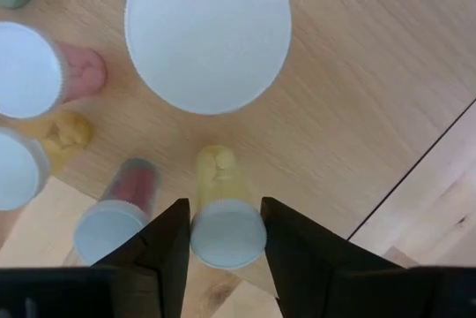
* **wrist-cam fingertip alignment to the small yellowish bottle at (222, 177):** 0.0 inches left and 0.4 inches up.
* **the small yellowish bottle at (222, 177) along-axis distance ahead of gripper:** 0.5 inches.
